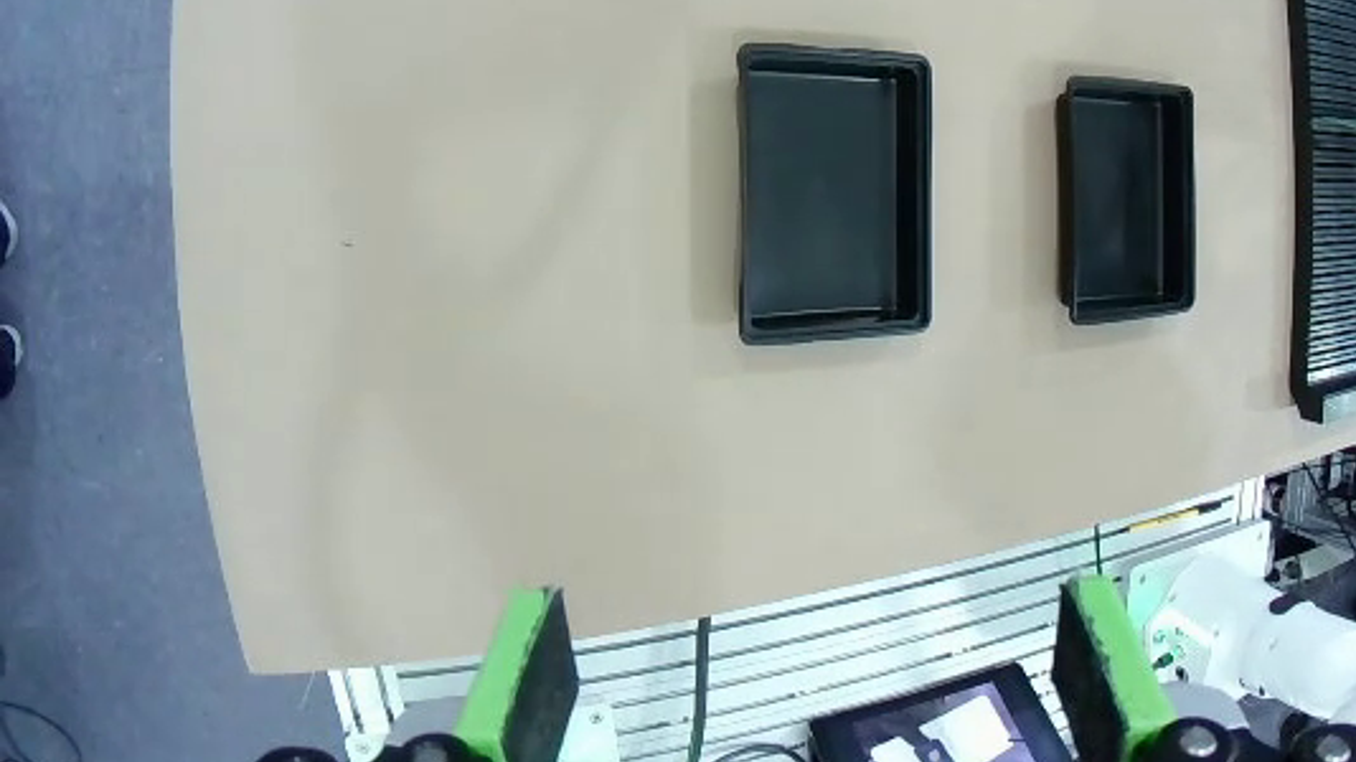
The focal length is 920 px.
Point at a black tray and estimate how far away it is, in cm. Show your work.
Pixel: (831, 120)
Endpoints: (834, 49), (834, 336)
Apparent size = 336 − 49 = 287 px
Real size ≈ 18.9 cm
Distance from the camera = focal length × real size / apparent size = 920 × 18.9 / 287 = 60.6 cm
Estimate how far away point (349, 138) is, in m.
0.49
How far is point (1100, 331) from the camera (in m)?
0.73
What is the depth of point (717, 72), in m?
0.57
